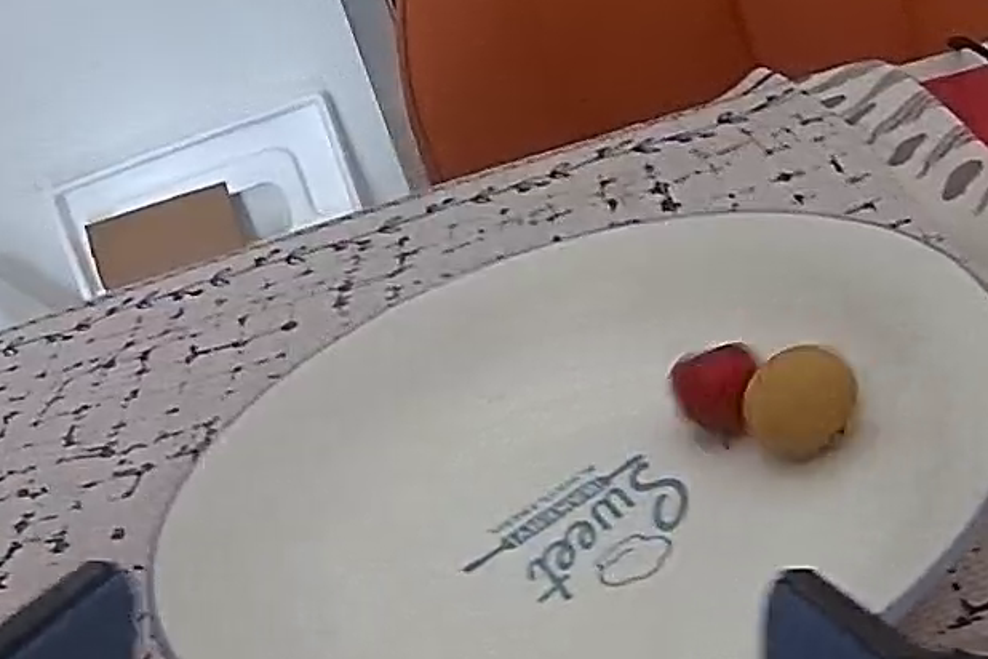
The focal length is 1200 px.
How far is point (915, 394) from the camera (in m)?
0.25
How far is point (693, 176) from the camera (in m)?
0.45
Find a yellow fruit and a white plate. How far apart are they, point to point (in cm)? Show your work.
Yellow fruit: at (804, 391), depth: about 26.2 cm
White plate: at (467, 551), depth: about 29.0 cm
Offset in the image plane: about 8.6 cm
Depth offset = 29.0 - 26.2 = 2.8 cm
Total distance = sqrt(offset in the image plane^2 + depth offset^2) = sqrt(8.6^2 + 2.8^2) = 9.0 cm
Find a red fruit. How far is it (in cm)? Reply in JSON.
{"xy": [715, 376], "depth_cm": 28.5}
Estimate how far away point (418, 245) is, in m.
0.49
